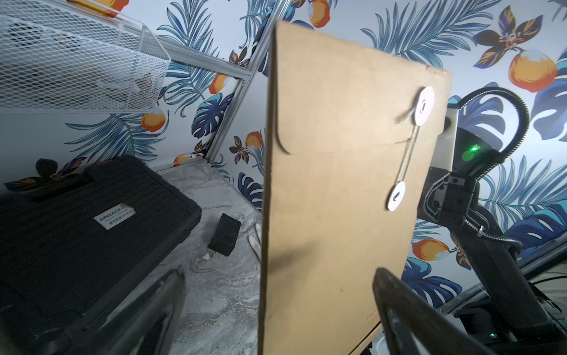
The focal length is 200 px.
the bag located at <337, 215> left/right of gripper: Right
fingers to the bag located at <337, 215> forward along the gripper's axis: 1.4 in
